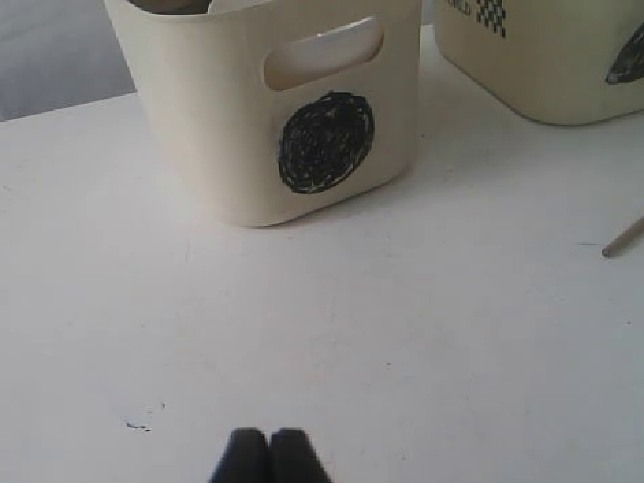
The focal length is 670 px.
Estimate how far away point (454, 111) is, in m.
0.557
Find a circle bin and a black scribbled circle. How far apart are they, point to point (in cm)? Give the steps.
Circle bin: at (275, 136), depth ~ 41.4 cm
Black scribbled circle: at (326, 142), depth ~ 43.2 cm
Gap across the image ~ 3.3 cm
Depth gap = 43.2 - 41.4 = 1.8 cm
Total distance = sqrt(gap across the image**2 + depth gap**2) = sqrt(3.3**2 + 1.8**2) = 3.8 cm
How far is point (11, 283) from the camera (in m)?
0.470
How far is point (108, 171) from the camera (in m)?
0.579
